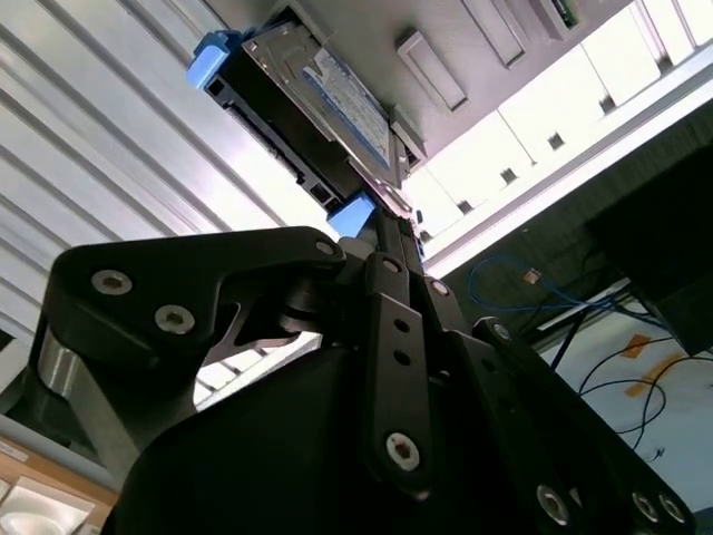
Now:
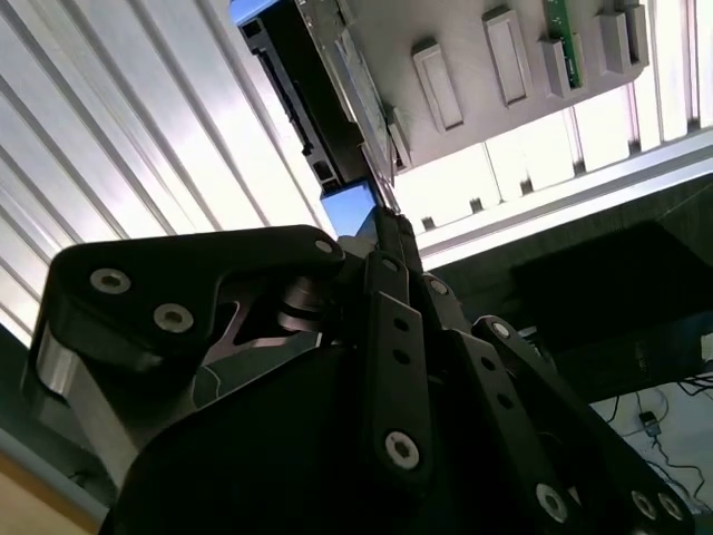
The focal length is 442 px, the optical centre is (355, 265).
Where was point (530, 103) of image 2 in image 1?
[531, 56]
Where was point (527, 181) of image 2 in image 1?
[555, 135]
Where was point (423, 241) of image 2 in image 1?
[464, 226]
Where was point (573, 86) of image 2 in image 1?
[570, 25]
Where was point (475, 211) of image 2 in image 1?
[508, 181]
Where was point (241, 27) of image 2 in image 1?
[206, 89]
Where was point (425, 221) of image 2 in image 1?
[460, 205]
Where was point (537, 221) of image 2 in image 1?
[578, 172]
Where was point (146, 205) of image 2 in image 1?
hidden
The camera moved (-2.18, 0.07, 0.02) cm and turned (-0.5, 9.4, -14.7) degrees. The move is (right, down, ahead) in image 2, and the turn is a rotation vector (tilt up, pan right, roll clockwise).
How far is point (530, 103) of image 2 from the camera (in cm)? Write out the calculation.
Same point in image 1: (531, 56)
Lens distortion: small
With the camera's turn undone = (531, 56) rotated by (0.5, -9.4, 14.7) degrees = (497, 103)
Shift in x = 497 - 530 = -33 px
Pixels from centre = 497 - 355 = 142 px
Depth = (focal length * move right - pixels from centre * move ahead) / shift = (442 * (-2.18) - 142 * 0.02) / (-33) = (-963.56 - 2.84) / (-33) = -966.4 / (-33) = 29.3 cm
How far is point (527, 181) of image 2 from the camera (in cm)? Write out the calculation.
Same point in image 1: (555, 135)
Lens distortion: small
With the camera's turn undone = (555, 135) rotated by (0.5, -9.4, 14.7) degrees = (499, 182)
Shift in x = 499 - 527 = -28 px
Pixels from centre = 499 - 355 = 144 px
Depth = (focal length * move right - pixels from centre * move ahead) / shift = (442 * (-2.18) - 144 * 0.02) / (-28) = (-963.56 - 2.88) / (-28) = -966.44 / (-28) = 34.5 cm
